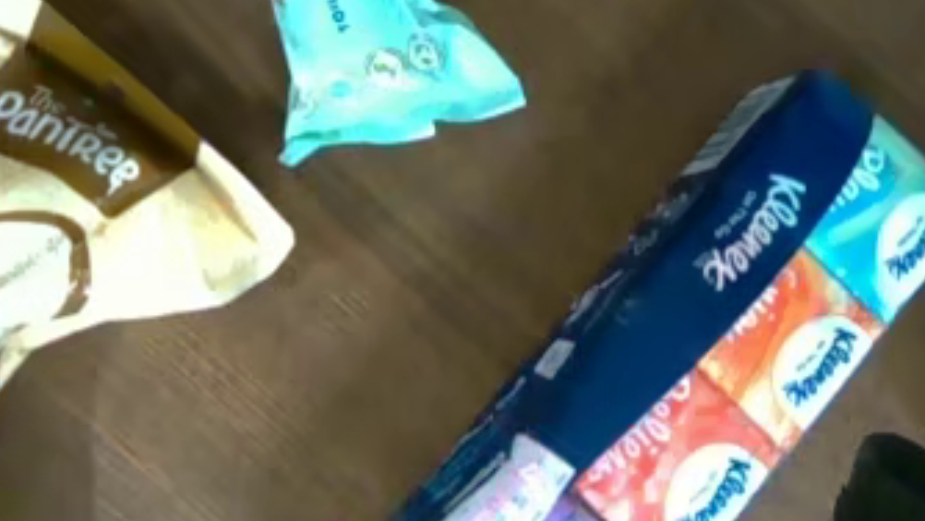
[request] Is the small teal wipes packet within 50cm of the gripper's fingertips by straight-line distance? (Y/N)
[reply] Y
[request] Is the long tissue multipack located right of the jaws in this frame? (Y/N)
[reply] Y
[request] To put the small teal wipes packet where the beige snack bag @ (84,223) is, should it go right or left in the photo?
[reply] left
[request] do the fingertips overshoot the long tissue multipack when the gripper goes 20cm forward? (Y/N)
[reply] Y
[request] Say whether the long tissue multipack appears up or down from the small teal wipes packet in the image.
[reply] down
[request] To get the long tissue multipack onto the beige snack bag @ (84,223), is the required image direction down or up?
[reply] up
